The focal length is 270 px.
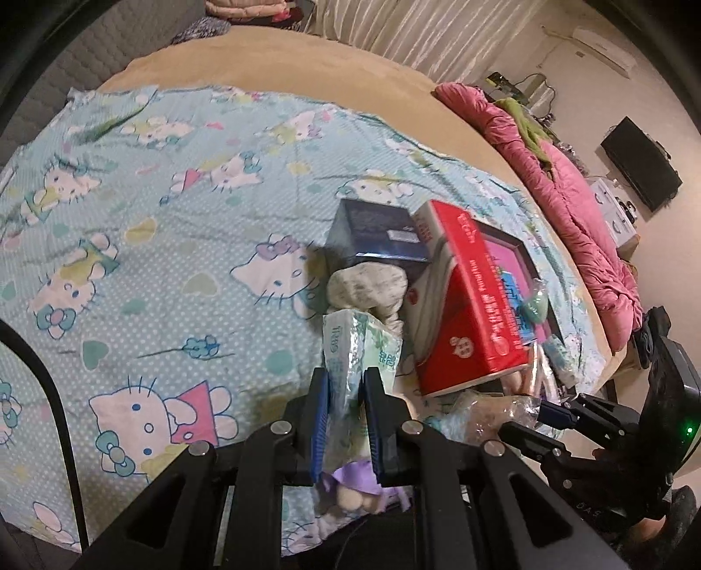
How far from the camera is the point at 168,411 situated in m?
0.151

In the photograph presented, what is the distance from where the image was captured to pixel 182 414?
0.155 m

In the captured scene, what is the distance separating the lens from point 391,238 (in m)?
0.230

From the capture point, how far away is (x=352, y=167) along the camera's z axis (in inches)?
14.59

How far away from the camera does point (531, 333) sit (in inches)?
14.01

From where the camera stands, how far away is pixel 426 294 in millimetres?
243

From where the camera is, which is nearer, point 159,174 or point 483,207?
point 159,174

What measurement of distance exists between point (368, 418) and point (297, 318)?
0.491 feet

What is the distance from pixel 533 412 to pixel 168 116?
1.940 ft

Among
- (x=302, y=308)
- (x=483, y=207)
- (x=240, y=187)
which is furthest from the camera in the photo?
(x=483, y=207)

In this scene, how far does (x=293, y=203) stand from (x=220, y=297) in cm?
14.7

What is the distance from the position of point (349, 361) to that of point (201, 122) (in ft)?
1.388

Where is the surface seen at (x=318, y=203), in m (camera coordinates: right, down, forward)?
(-0.036, -0.125, 0.310)

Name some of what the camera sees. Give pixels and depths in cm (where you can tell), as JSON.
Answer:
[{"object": "blue cartoon-print sheet", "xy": [153, 245], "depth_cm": 19.9}, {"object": "small green-and-white tissue packet", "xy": [357, 346], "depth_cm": 12.4}, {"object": "bed", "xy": [272, 57]}]

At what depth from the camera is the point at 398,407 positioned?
3.66 inches

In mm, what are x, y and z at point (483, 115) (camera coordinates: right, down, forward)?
(550, -777, 785)

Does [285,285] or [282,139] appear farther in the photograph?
[282,139]

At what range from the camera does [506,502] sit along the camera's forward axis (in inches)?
1.69
